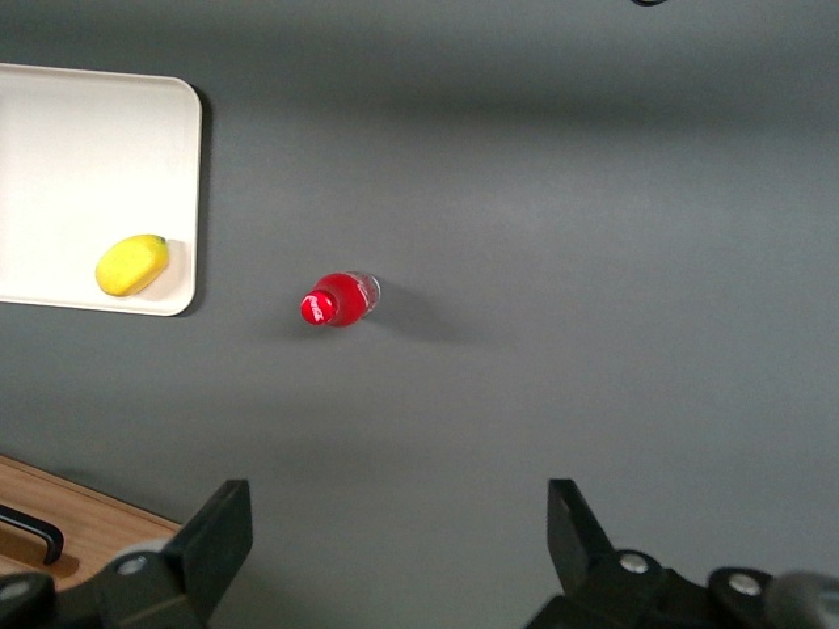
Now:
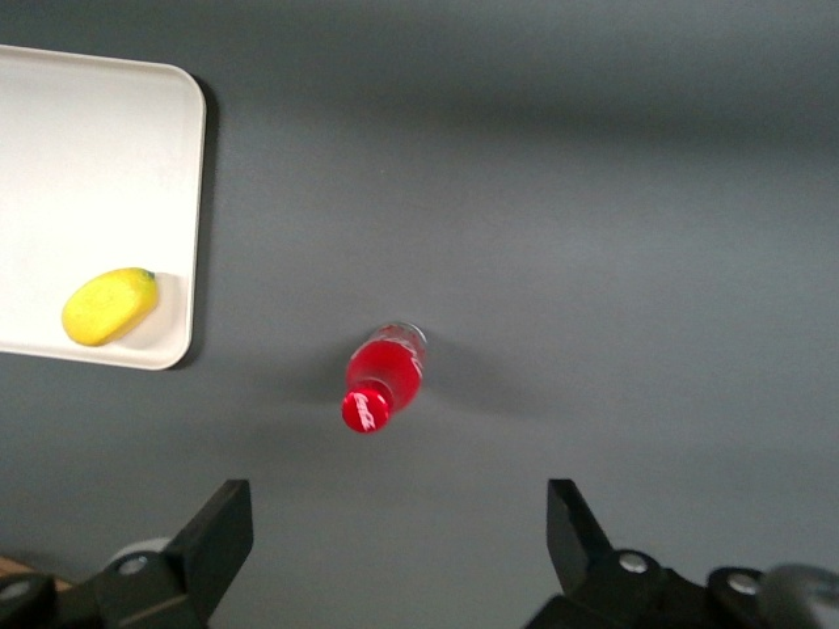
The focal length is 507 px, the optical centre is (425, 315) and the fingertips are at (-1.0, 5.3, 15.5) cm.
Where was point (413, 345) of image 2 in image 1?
[364, 283]
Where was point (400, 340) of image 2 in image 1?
[353, 276]
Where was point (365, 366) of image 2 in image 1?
[320, 285]
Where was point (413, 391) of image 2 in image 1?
[360, 311]
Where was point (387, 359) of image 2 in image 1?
[337, 282]
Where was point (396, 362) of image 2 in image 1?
[346, 286]
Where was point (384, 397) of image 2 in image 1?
[331, 302]
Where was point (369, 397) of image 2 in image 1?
[318, 298]
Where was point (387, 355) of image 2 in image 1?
[339, 281]
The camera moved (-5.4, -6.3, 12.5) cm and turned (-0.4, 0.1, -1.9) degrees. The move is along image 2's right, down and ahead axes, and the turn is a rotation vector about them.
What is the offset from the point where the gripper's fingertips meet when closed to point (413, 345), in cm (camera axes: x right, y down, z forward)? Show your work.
Match in image 1: (364, 283)
Lens distortion: small
With the camera's turn undone = (364, 283) rotated by (0.4, -0.1, 1.9) degrees = (364, 277)
Parallax in y = 277 - 345 = -68 px
Pixels from centre = 277 - 315 = -38 px
Depth = (focal length × move down - pixels from centre × move ahead) / parallax = (507 × (-6.3) - (-38) × 12.5) / (-68) = (-3194.1 - (-475)) / (-68) = -2719.1 / (-68) = 40.0 cm
Right of the camera = (x - centre x) × depth / focal length = (413 - 425) × 40.0 / 507 = -0.9 cm
Down from the camera = (y - centre y) × depth / focal length = (345 - 315) × 40.0 / 507 = 2.4 cm
From the fingertips = (right, down, depth) - fingertips = (-0.9, 2.4, 40.0) - (-1.0, 5.3, 15.5) = (0.1, -2.9, 24.5) cm
Between the fingers? no
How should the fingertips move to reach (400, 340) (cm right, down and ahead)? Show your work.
Match in image 1: (353, 276)
Lens distortion: small
With the camera's turn undone = (353, 276) rotated by (0.4, -0.1, 1.9) degrees = (353, 270)
Parallax in y = 270 - 340 = -70 px
Pixels from centre = 270 - 315 = -45 px
Depth = (focal length × move down - pixels from centre × move ahead) / parallax = (507 × (-6.3) - (-45) × 12.5) / (-70) = (-3194.1 - (-562.5)) / (-70) = -2631.6 / (-70) = 37.6 cm
Right of the camera = (x - centre x) × depth / focal length = (400 - 425) × 37.6 / 507 = -1.9 cm
Down from the camera = (y - centre y) × depth / focal length = (340 - 315) × 37.6 / 507 = 1.9 cm
From the fingertips = (right, down, depth) - fingertips = (-1.9, 1.9, 37.6) - (-1.0, 5.3, 15.5) = (-0.9, -3.4, 22.1) cm
Between the fingers? no
